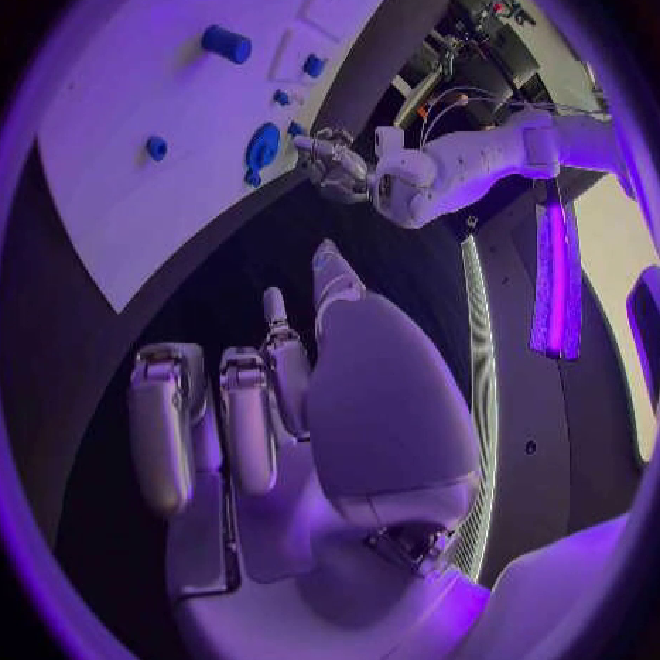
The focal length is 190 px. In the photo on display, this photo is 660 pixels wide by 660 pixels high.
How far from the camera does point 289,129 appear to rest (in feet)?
0.780

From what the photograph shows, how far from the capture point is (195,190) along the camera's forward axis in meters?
0.161

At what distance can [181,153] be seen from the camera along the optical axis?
0.112m

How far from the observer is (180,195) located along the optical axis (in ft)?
0.473

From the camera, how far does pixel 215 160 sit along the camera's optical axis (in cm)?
15.9

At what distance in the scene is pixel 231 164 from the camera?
0.187m

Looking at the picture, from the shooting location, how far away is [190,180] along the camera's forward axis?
0.473 feet

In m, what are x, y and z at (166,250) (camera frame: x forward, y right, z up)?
(0.170, -0.196, 0.075)

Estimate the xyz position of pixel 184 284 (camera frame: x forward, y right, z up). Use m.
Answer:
(0.261, -0.244, 0.060)

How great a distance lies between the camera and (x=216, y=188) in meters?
0.194

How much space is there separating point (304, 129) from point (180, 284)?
31.1 cm

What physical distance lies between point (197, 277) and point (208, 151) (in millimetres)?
187

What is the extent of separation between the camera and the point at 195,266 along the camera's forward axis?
0.893 ft

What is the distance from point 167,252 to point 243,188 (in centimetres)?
14.3

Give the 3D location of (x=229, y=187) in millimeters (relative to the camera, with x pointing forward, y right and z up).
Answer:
(217, -141, 161)
